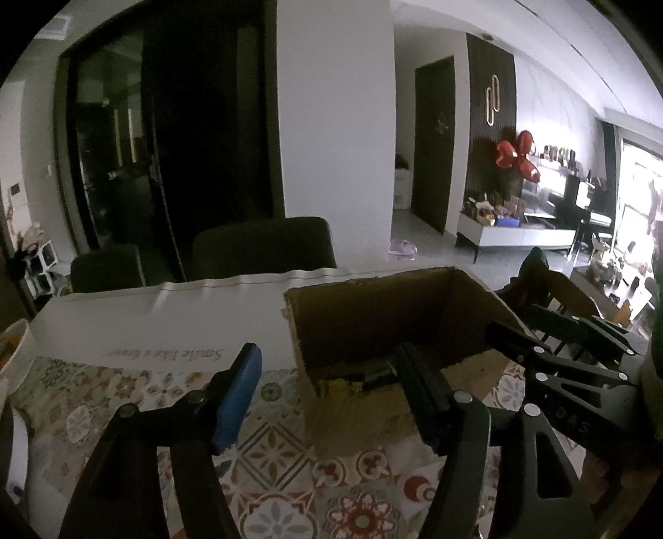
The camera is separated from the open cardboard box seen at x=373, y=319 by 0.3 m.
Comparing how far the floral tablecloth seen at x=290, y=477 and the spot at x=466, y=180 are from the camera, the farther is the spot at x=466, y=180.
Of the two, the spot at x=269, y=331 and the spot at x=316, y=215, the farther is the spot at x=316, y=215.
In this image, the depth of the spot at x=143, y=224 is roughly 1.3 m.
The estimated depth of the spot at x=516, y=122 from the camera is 1.7 m.
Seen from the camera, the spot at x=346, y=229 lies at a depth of 1.4 m.
